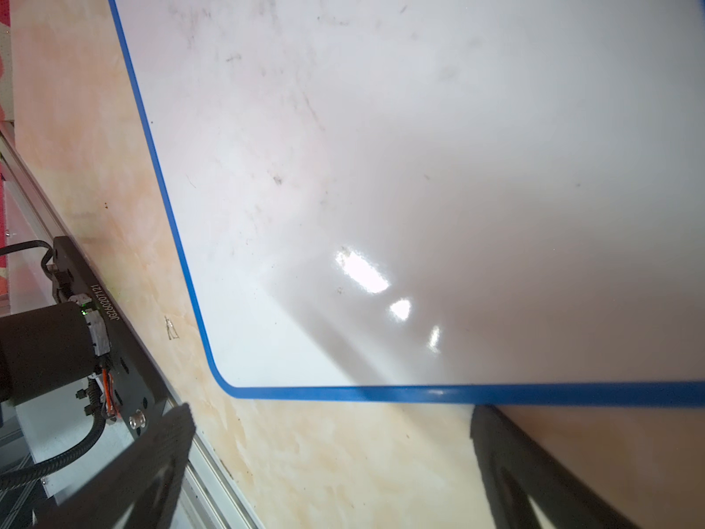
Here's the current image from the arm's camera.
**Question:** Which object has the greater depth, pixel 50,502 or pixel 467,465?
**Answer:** pixel 50,502

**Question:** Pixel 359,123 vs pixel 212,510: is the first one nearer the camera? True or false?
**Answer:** True.

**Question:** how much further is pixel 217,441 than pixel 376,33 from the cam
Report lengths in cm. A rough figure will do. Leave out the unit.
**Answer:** 9

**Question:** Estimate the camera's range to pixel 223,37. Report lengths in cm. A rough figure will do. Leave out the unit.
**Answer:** 13

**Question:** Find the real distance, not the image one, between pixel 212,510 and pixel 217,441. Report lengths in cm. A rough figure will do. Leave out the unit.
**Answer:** 5

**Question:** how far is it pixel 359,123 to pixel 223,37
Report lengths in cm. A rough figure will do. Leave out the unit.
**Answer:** 8

